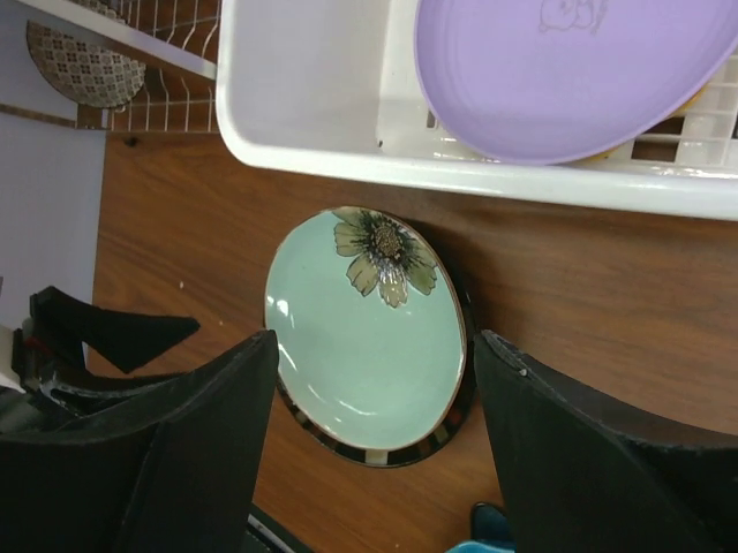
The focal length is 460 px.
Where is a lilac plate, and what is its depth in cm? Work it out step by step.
Pixel: (554, 81)
Opposite edges: (420, 82), (706, 82)
Apparent size = 706 - 420 = 286 px
Actual size: about 16.8 cm
Distance from the camera = focal length * actual size / apparent size = 460 * 16.8 / 286 = 27.0 cm
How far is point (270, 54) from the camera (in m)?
0.282
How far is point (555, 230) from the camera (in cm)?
33.4
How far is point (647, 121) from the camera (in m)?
0.233
